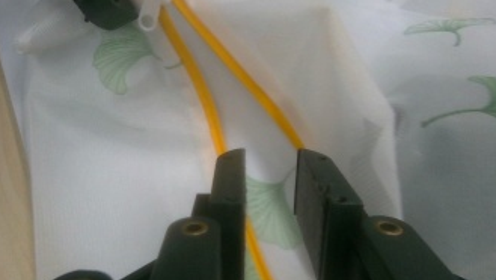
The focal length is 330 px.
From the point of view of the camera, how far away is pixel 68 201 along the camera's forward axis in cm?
15.5

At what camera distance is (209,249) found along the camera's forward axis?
0.199 feet

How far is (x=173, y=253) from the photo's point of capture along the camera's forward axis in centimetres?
5.9

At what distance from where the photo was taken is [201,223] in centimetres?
6.8

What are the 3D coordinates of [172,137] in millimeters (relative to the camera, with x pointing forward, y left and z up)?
(165, 38, 1)

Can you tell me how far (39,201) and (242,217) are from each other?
0.134 m

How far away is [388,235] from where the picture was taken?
0.220 ft

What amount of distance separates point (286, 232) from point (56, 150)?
4.75 inches

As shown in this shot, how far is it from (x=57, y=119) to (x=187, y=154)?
0.070 m

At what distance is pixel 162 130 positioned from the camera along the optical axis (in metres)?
0.166

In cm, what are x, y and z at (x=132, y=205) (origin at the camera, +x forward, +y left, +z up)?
(15.0, 5.4, -3.1)

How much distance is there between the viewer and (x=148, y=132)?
0.541ft

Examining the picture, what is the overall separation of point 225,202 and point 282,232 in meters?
0.089

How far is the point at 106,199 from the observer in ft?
0.504
